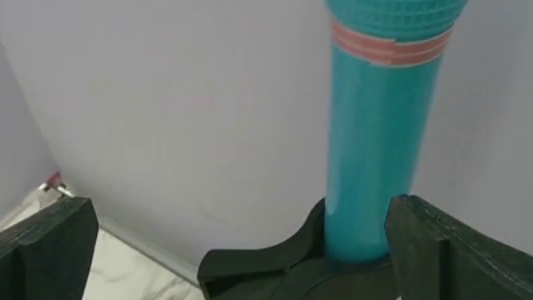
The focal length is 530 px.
The along-axis distance from the fingertips to the teal microphone at 399,20 works out to 3.0 centimetres.
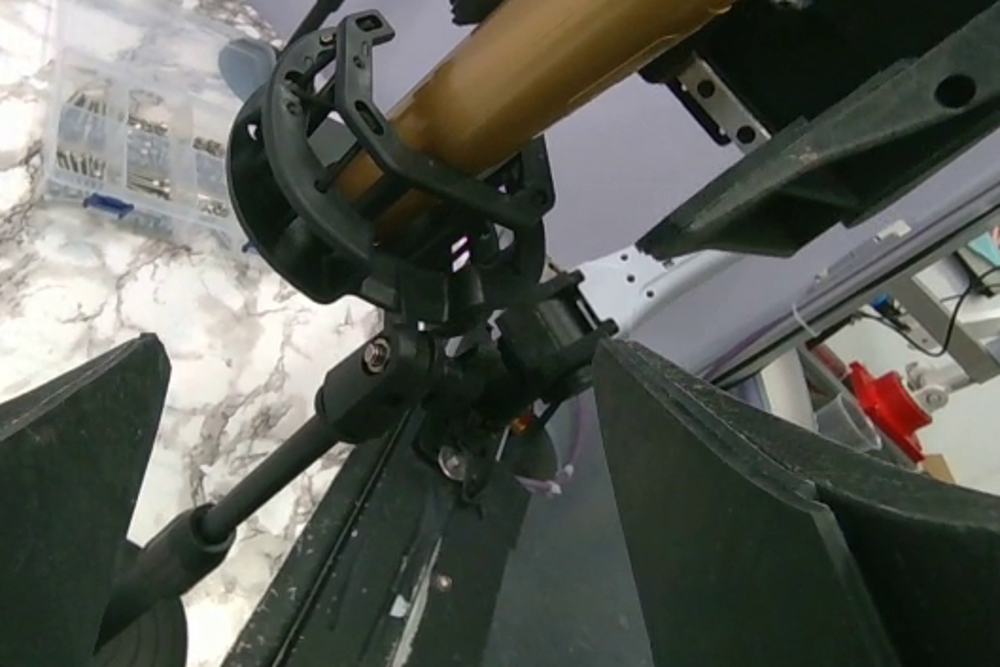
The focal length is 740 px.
The along-axis distance from the fingertips to the pole at 242,494 works out to 2.0 centimetres.
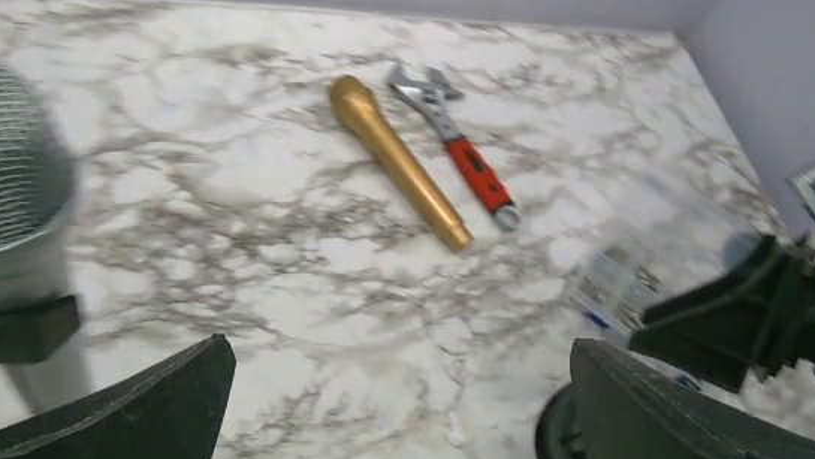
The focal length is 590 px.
The along-axis distance from the fingertips to the black clip works out to 3.0 centimetres.
